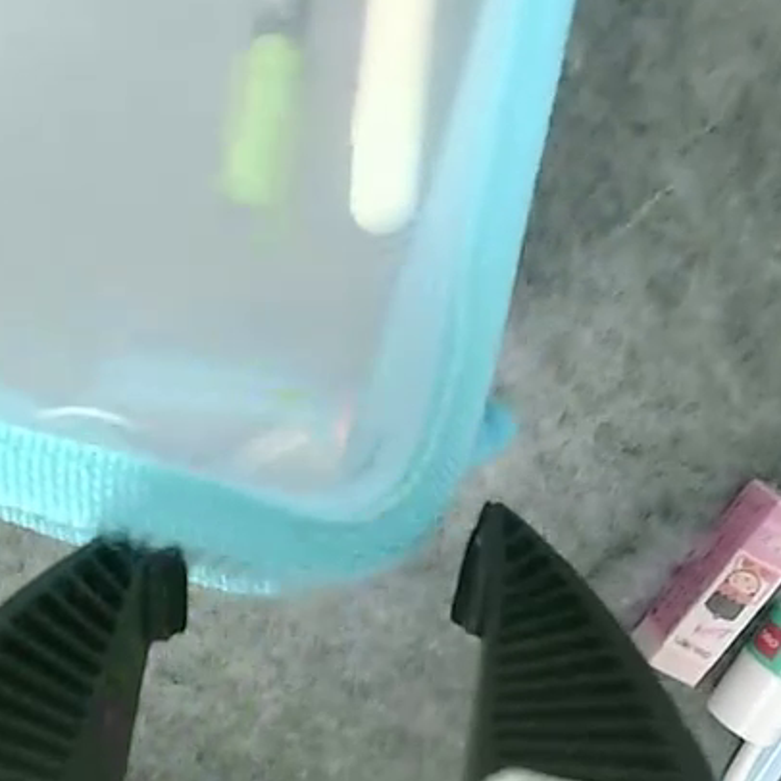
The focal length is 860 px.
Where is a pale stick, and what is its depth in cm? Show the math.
Location: (391, 81)
Edge pixels: (358, 76), (427, 82)
Apparent span = √((427 - 358)² + (82 - 76)²) = 69 px
Physical span ≈ 1.6 cm
Depth = focal length · physical span / apparent span = 860 · 1.6 / 69 = 19.9 cm
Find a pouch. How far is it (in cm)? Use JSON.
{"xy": [79, 218], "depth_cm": 20.1}
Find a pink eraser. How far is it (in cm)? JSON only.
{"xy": [728, 579], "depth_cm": 23.8}
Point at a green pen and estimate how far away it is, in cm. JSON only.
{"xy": [258, 118], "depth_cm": 20.0}
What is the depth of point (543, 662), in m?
0.096
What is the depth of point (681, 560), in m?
0.253
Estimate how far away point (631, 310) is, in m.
0.231
